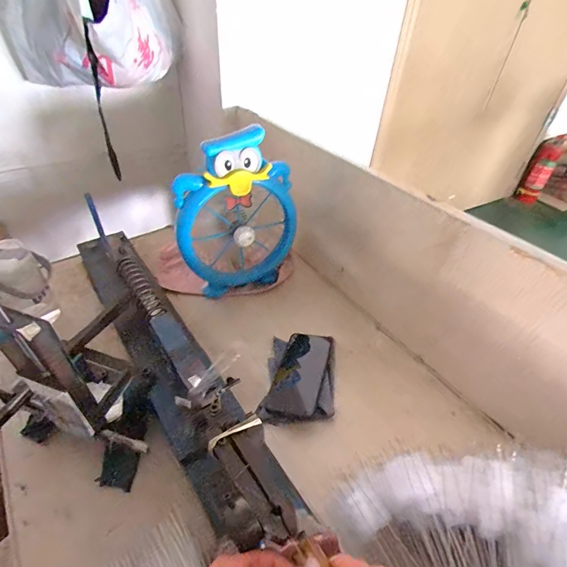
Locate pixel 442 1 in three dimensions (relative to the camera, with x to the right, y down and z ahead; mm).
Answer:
(596, -1055, 1339)

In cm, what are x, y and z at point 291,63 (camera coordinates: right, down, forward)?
(2.3, -61.7, 100.6)

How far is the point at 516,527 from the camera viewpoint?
0.346 m

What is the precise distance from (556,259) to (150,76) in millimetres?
918

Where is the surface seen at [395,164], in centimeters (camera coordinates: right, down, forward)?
(59.2, -62.7, 188.4)

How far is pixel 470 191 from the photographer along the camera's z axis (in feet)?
7.695

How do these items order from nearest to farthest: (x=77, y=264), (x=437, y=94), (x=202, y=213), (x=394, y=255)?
(x=394, y=255) < (x=202, y=213) < (x=77, y=264) < (x=437, y=94)

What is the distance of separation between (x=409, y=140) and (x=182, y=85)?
1.229 m

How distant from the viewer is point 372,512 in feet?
1.314

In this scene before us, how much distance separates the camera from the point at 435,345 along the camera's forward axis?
615mm

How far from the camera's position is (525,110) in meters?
2.013

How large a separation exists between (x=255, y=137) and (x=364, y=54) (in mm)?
925

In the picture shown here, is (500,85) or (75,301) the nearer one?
(75,301)

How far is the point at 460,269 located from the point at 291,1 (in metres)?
0.829

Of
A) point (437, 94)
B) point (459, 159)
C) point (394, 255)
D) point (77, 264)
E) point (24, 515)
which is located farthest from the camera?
point (459, 159)

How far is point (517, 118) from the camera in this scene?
2036mm

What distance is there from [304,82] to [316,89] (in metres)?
0.076

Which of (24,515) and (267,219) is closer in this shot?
(24,515)

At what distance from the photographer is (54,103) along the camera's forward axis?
868 mm

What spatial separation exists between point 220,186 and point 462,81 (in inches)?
65.46

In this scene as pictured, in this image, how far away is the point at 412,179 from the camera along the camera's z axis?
2053 millimetres

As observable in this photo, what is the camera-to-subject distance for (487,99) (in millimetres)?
1851
